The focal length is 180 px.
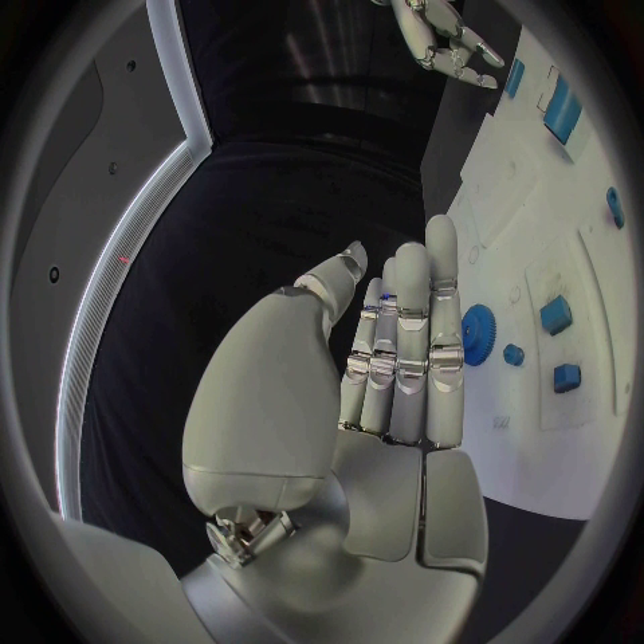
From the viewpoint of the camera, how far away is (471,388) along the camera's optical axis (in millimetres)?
172

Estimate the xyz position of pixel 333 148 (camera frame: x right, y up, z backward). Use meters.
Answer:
(0.057, 0.909, -0.986)

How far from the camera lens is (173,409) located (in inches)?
22.97

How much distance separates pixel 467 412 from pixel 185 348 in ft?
3.012

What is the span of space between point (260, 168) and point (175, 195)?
72.2cm

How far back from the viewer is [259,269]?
0.741 meters

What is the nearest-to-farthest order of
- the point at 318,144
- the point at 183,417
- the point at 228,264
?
the point at 183,417, the point at 228,264, the point at 318,144

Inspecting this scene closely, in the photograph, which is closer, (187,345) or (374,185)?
(187,345)

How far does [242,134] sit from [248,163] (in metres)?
0.374

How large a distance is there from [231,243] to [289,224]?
0.291m

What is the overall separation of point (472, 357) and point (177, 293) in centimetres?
106.6

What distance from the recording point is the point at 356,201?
2.770 feet

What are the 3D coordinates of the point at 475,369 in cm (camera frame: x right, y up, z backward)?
(18.3, -4.7, -17.3)

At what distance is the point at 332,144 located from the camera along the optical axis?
1.000 m

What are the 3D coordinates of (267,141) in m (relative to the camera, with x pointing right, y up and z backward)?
(-0.418, 1.060, -1.049)

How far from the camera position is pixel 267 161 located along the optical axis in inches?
37.77

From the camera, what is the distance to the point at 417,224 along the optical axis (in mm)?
806

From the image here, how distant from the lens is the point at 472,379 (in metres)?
0.174

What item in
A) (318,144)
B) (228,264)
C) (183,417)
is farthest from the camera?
(318,144)

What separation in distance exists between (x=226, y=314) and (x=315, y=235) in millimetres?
479

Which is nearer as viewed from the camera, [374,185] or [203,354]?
[203,354]

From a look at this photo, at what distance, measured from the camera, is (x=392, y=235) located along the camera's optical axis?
0.789m
